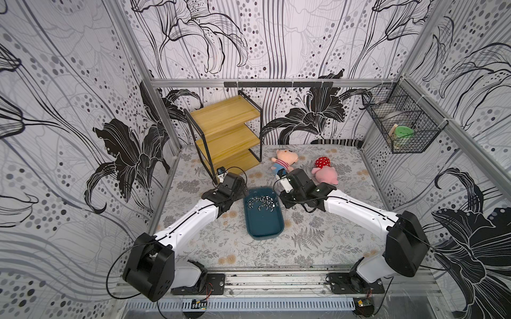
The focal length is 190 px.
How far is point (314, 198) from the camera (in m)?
0.595
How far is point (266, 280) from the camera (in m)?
0.765
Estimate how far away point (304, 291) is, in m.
0.741
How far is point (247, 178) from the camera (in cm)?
107.8
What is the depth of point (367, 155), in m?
1.243
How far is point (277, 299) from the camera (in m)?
0.724
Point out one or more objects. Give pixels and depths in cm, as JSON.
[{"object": "white slotted cable duct", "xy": [168, 303], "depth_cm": 71.9}, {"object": "aluminium front rail", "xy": [247, 283], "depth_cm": 76.8}, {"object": "wooden three-tier shelf", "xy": [227, 133], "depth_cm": 107.1}]
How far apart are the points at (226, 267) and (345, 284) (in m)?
0.469
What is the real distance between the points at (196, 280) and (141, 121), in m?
0.715
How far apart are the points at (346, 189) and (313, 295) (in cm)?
53.5
